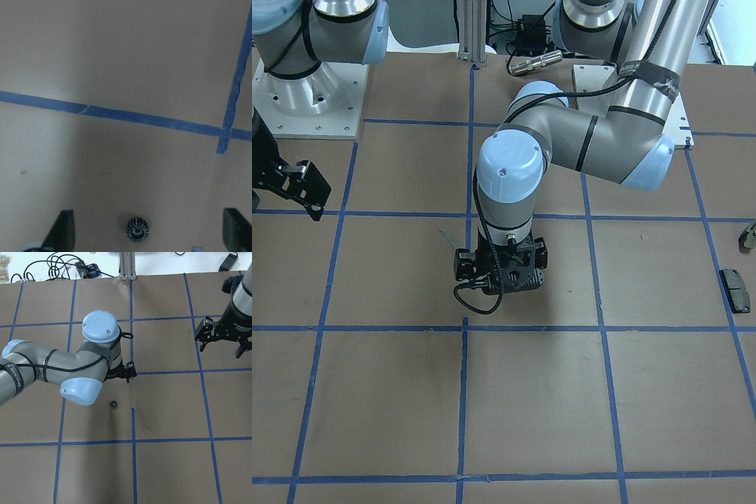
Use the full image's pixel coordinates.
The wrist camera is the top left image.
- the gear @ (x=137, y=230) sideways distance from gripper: left: 0.003 m
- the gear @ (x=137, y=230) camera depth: 0.243 m
